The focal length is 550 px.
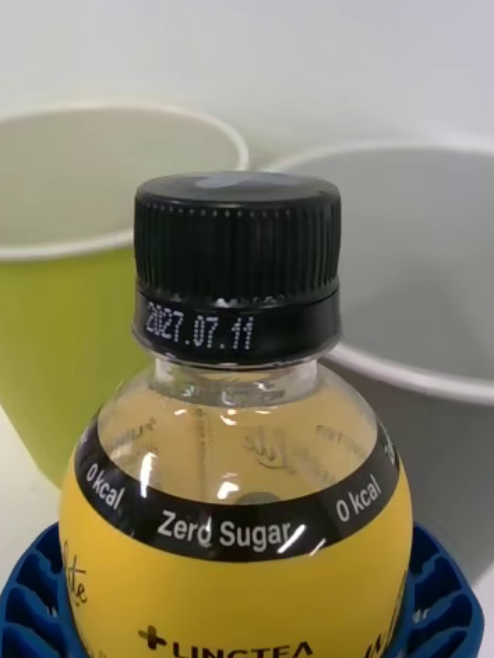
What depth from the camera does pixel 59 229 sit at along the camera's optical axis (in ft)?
1.340

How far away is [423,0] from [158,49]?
0.159 m

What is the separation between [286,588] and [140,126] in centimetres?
35.6

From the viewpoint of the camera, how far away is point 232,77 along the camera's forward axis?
33.4 centimetres

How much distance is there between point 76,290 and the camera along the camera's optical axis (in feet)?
0.822

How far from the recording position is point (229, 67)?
1.087ft

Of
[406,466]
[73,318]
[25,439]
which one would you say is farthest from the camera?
[25,439]

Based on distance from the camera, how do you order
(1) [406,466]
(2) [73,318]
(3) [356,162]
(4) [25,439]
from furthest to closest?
(4) [25,439], (3) [356,162], (2) [73,318], (1) [406,466]

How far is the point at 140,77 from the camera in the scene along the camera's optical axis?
14.25 inches

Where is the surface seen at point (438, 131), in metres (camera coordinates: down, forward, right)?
(-0.109, 0.309, 0.106)

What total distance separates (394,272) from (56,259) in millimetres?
206

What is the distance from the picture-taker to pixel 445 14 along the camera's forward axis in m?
0.273

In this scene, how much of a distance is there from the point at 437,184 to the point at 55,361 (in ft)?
0.771

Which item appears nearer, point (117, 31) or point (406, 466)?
point (406, 466)

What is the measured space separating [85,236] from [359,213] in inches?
8.34

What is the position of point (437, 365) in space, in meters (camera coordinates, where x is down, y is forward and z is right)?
(0.025, 0.377, 0.128)

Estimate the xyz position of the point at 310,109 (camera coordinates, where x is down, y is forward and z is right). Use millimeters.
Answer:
(-130, 328, 37)

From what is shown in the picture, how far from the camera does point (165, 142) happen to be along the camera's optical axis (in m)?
0.375

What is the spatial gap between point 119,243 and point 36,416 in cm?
14.4

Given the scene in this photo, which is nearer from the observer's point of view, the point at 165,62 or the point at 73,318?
the point at 73,318

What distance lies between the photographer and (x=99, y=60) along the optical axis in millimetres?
367

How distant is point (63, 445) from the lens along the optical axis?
346mm

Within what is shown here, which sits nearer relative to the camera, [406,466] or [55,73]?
[406,466]
